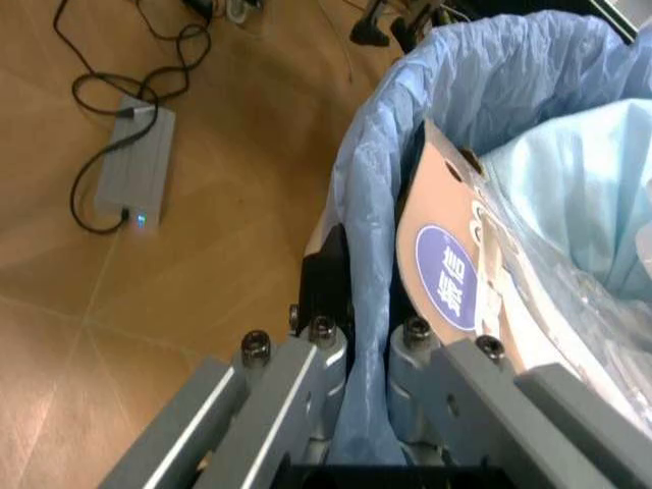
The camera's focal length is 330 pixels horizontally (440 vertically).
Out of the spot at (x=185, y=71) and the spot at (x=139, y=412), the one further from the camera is the spot at (x=185, y=71).
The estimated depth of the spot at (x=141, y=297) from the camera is 0.735 m.
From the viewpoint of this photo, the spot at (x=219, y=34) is 1.148 m away.
